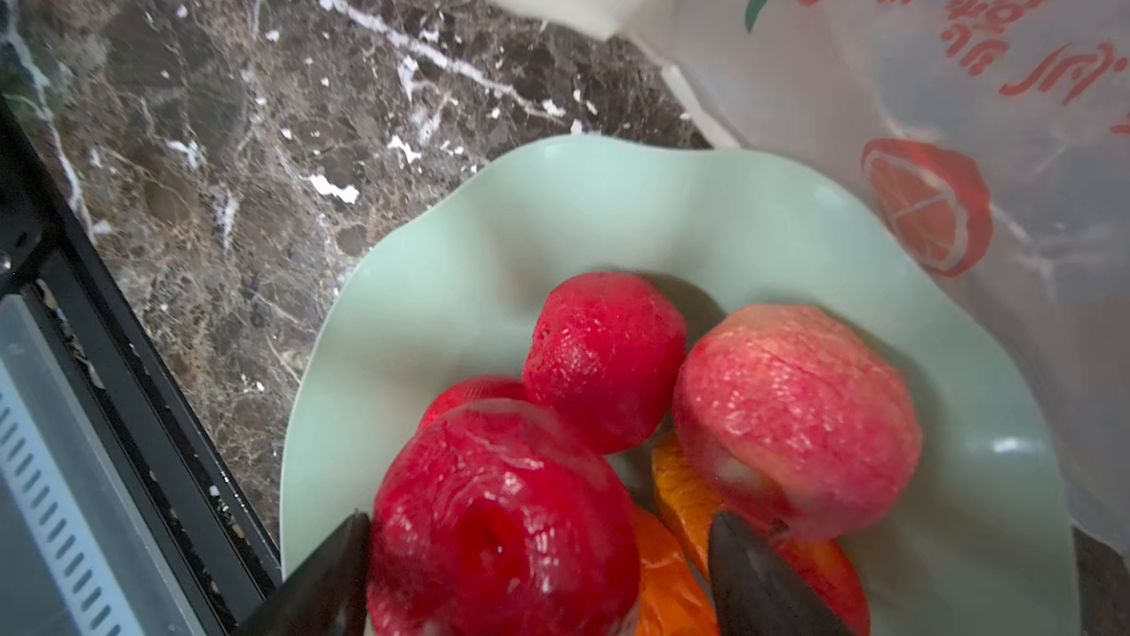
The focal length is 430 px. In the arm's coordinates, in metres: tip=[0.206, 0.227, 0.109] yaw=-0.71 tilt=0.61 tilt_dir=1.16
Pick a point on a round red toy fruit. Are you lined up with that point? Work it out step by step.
Round red toy fruit: at (797, 427)
Spot straight below the gripper: (540, 531)
Gap right in the picture ≈ 0.059 m
Gap up in the picture ≈ 0.020 m
Picture right, in the arm's axes = (cos(yaw), sin(yaw)) = (cos(-0.71), sin(-0.71)) = (0.758, -0.652)
Picture up, in the arm's axes = (-sin(yaw), cos(yaw)) = (0.652, 0.758)
Move = gap right · picture right + gap up · picture up = 0.059 · (0.758, -0.652) + 0.020 · (0.652, 0.758) = (0.058, -0.023) m
Target = tip + move = (0.206, 0.227) + (0.058, -0.023) = (0.264, 0.204) m
Length of the move = √(0.058² + (-0.023)²) = 0.062 m
Lined up (within 0.02 m)? 0.062 ≥ 0.02, so no
